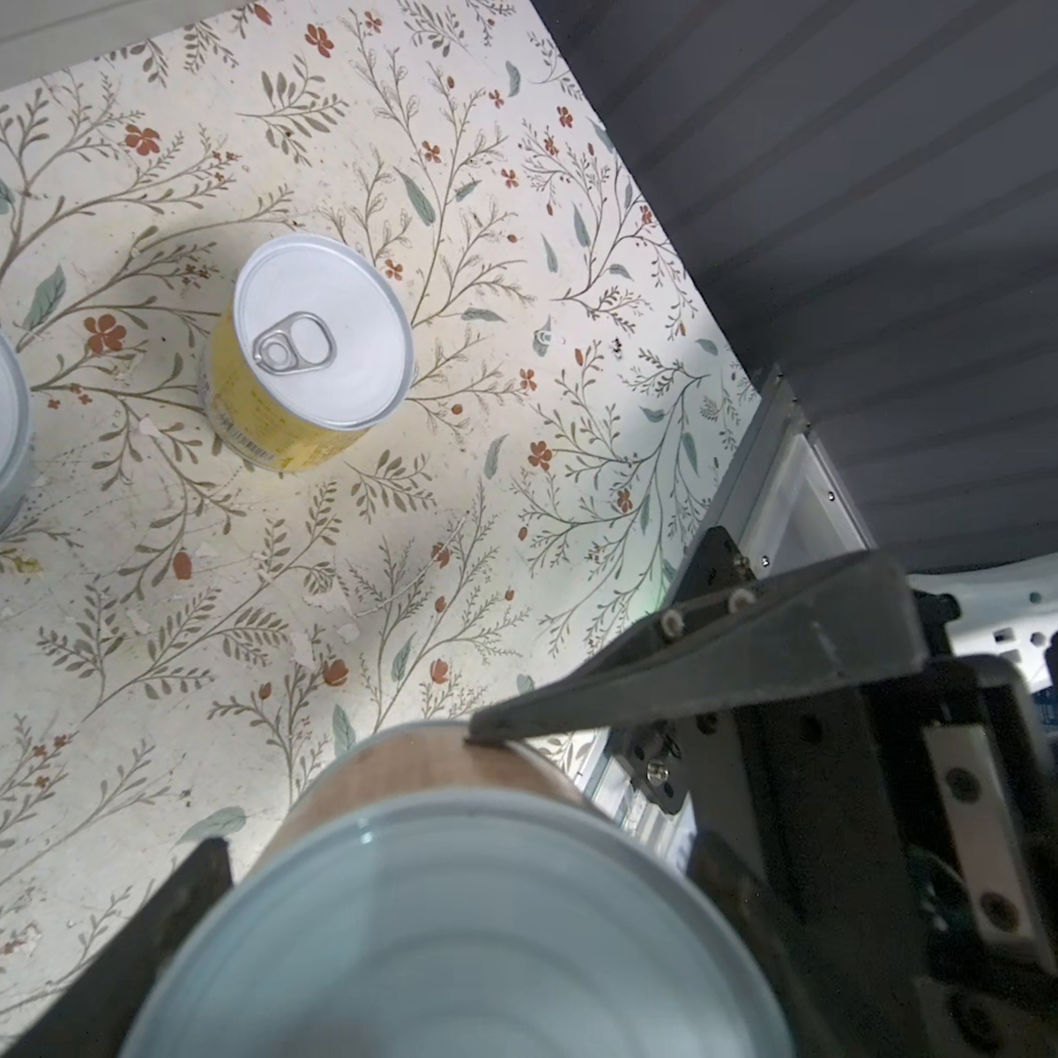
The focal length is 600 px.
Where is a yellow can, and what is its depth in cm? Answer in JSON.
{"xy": [309, 346], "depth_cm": 22.9}
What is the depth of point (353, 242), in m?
0.319
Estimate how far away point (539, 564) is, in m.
0.355
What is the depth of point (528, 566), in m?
0.351
